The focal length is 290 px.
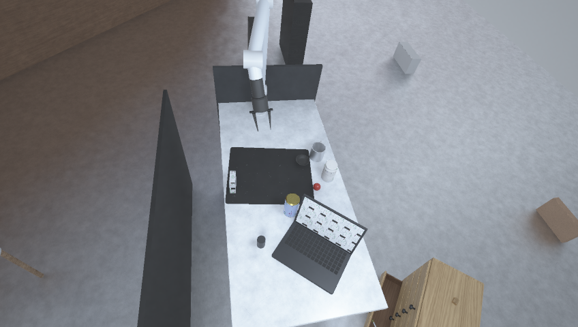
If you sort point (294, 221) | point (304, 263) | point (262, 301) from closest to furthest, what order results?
point (262, 301), point (304, 263), point (294, 221)

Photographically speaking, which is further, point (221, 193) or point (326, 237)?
point (221, 193)

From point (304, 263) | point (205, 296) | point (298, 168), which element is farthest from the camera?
point (205, 296)

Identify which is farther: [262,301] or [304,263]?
[304,263]

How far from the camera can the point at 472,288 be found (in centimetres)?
167.6

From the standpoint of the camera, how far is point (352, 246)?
128.5 centimetres

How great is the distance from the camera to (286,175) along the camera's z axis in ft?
5.123

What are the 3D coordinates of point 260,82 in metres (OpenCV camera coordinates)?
(-0.113, -0.315, 1.144)

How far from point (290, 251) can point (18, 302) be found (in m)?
1.852

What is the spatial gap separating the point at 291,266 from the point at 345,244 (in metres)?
0.256

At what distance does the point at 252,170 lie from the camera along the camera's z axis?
61.31 inches

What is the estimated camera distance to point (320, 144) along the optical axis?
163.2 centimetres

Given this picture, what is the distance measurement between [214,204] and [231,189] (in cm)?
105.2

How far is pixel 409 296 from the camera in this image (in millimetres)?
1796

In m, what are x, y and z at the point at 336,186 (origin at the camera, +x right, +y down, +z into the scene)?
(0.251, 0.121, 1.554)

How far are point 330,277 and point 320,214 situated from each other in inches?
10.52

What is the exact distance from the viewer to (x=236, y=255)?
4.168 ft

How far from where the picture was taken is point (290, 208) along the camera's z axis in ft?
4.393

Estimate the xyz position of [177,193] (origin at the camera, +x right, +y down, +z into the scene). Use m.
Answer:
(-0.681, 0.185, 1.795)

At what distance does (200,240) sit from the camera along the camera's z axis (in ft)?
7.245

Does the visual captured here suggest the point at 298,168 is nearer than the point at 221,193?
Yes

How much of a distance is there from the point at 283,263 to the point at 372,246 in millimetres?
1286

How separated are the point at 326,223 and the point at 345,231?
3.52 inches
